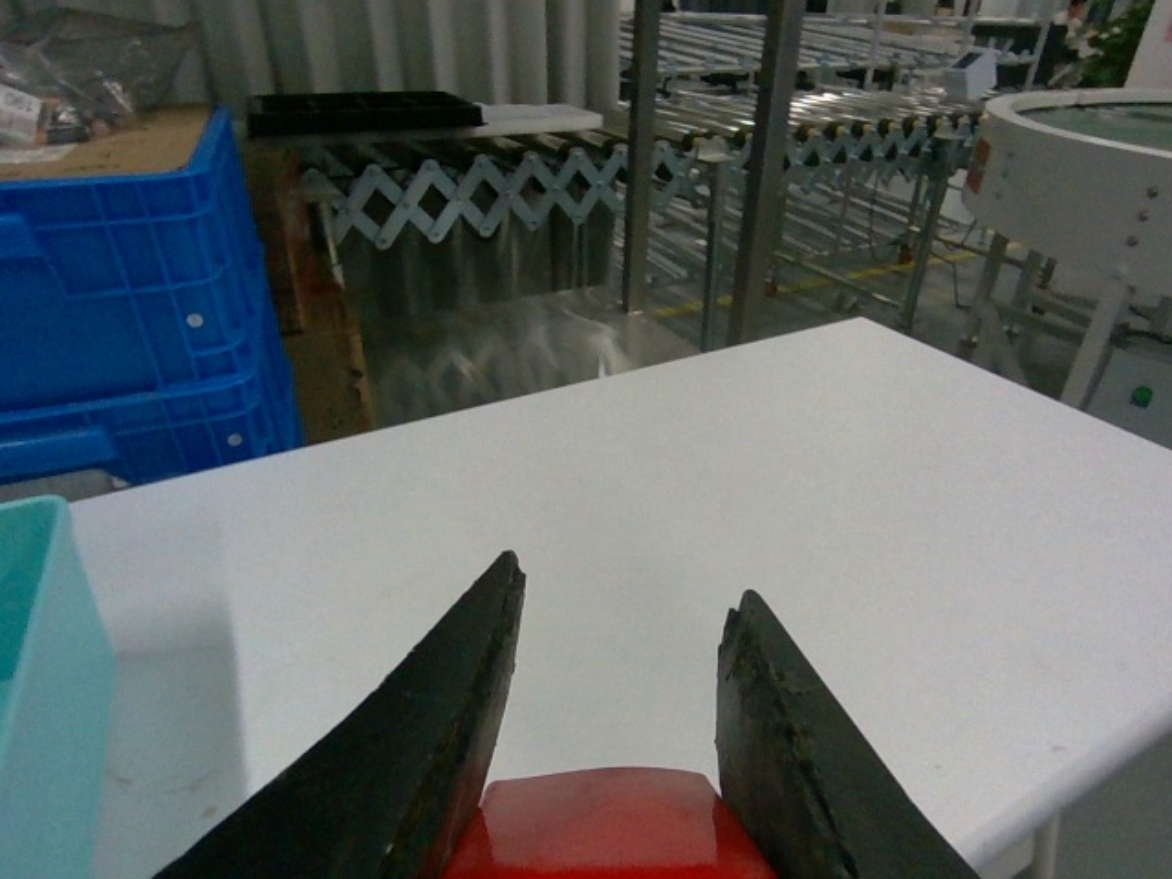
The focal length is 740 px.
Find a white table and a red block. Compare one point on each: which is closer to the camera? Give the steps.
White table: at (731, 475), depth ≈ 58.3 cm
Red block: at (596, 824), depth ≈ 6.9 cm
Depths: 6.9 < 58.3
Closer: red block
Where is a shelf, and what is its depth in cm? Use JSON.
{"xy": [768, 165], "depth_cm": 107.9}
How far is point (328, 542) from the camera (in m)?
0.50
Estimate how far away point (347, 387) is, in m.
1.07
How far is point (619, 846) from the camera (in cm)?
6.7
